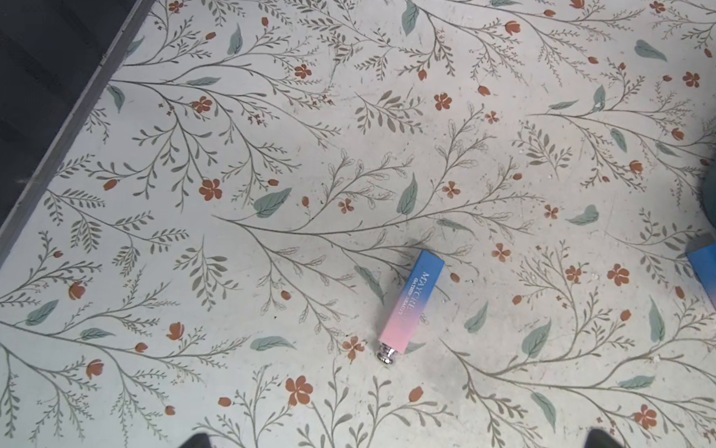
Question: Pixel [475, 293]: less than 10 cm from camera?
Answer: No.

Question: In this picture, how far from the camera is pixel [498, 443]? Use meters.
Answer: 0.242 m.

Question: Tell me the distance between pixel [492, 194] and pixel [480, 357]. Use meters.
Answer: 0.122 m.

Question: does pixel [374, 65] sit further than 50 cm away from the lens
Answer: No.

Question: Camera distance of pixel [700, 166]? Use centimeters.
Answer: 29.4 cm.

